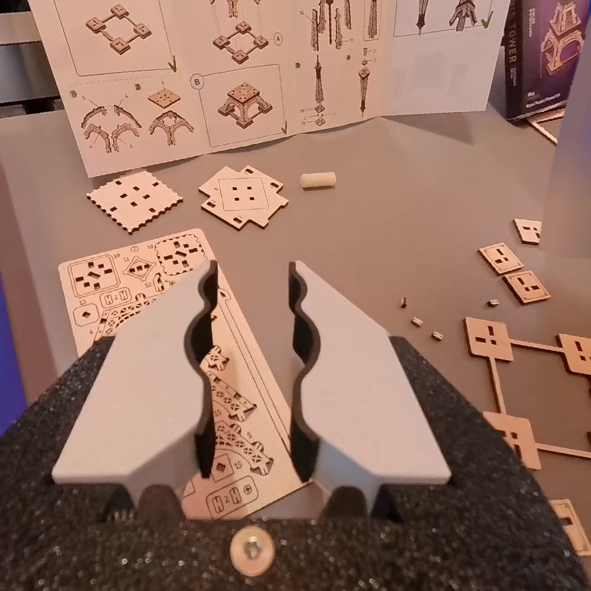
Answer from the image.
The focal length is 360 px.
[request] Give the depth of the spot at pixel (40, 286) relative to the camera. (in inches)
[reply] 7.7 inches
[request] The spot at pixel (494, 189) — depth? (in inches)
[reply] 12.6 inches
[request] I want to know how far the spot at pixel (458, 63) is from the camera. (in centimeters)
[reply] 31.4 centimeters
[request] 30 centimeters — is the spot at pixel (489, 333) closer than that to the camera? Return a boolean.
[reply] True
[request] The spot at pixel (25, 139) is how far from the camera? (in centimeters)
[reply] 25.4 centimeters
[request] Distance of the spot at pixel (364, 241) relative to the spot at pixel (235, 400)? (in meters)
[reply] 0.145 meters
